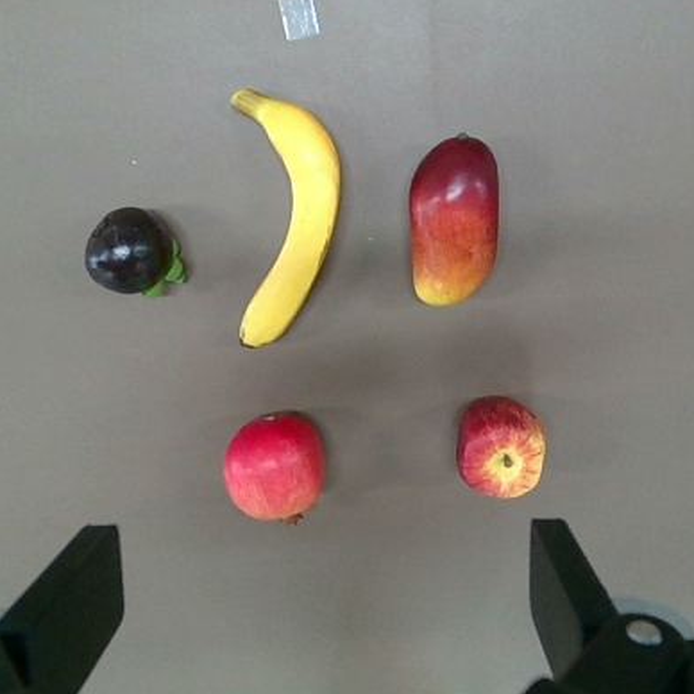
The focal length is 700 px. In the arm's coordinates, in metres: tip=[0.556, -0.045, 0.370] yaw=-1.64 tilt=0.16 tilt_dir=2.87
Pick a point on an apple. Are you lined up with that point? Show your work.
Apple: pixel (501, 442)
Going straight down, the gripper lands at: (376, 238)
Gap right in the picture ~ 0.090 m
Gap up in the picture ~ -0.139 m
Picture right, in the arm's axes = (cos(yaw), sin(yaw)) = (cos(-1.64), sin(-1.64)) = (-0.069, -0.998)
Picture up, in the arm's axes = (-sin(yaw), cos(yaw)) = (0.998, -0.069)
Move = gap right * picture right + gap up * picture up = 0.090 * (-0.069, -0.998) + (-0.139) * (0.998, -0.069) = (-0.145, -0.080) m
New position = tip + move = (0.556, -0.045) + (-0.145, -0.080) = (0.411, -0.125) m
Length of the move = sqrt((-0.145)**2 + (-0.080)**2) = 0.166 m
Lined up (within 0.02 m)? 0.166 >= 0.02, so no
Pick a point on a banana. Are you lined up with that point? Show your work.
Banana: pixel (306, 151)
Going straight down, the gripper lands at: (376, 238)
Gap right in the picture ~ -0.046 m
Gap up in the picture ~ 0.068 m
Picture right, in the arm's axes = (cos(yaw), sin(yaw)) = (cos(-1.64), sin(-1.64)) = (-0.069, -0.998)
Picture up, in the arm's axes = (-sin(yaw), cos(yaw)) = (0.998, -0.069)
Move = gap right * picture right + gap up * picture up = -0.046 * (-0.069, -0.998) + 0.068 * (0.998, -0.069) = (0.071, 0.041) m
New position = tip + move = (0.556, -0.045) + (0.071, 0.041) = (0.627, -0.004) m
Length of the move = sqrt(0.071**2 + 0.041**2) = 0.082 m
Lined up (within 0.02 m)? 0.082 >= 0.02, so no
